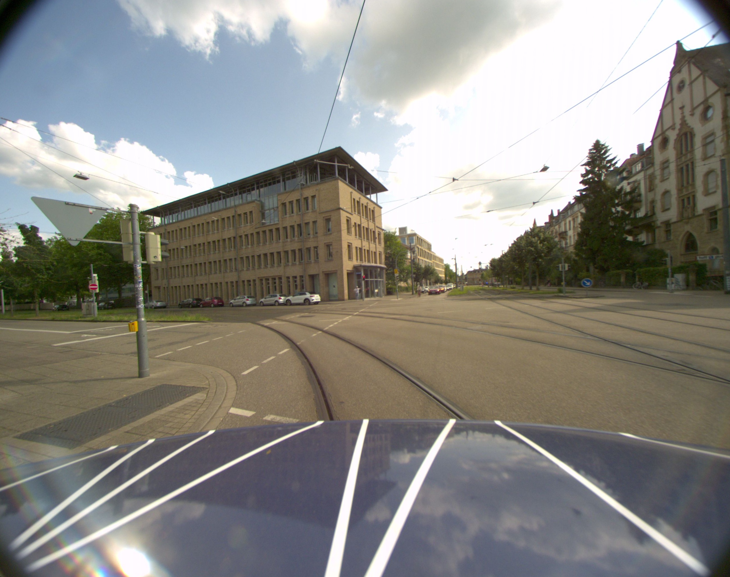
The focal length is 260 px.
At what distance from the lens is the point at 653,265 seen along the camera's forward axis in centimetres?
3133

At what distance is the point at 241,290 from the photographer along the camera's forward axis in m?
38.8

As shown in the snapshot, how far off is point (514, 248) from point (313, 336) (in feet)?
131

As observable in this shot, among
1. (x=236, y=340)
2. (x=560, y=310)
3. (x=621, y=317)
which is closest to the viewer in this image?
(x=236, y=340)

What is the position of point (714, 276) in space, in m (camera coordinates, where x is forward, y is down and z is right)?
(21.88, -1.23, 29.75)

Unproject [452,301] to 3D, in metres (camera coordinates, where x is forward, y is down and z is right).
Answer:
(23.68, 0.93, 7.93)

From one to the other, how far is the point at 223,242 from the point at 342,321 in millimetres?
35879

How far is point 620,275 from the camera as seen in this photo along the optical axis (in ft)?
102

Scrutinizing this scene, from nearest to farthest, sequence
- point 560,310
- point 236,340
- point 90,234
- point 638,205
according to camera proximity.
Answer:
point 90,234, point 236,340, point 560,310, point 638,205

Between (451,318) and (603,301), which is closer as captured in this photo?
(451,318)

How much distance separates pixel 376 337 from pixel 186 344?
6.81 meters

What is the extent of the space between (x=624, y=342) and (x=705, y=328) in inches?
145

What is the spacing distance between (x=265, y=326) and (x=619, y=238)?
142 ft

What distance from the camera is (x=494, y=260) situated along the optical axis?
225 ft

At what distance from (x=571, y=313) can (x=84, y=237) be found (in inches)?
641

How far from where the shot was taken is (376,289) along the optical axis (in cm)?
3575

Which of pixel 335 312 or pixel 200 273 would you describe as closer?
pixel 335 312

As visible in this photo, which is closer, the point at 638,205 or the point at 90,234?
the point at 90,234

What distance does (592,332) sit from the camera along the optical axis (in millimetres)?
7575

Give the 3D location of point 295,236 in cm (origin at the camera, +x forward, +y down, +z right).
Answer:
(3538, -759, -987)

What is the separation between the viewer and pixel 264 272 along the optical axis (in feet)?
120

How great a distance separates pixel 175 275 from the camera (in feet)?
153

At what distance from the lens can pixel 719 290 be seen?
20079mm
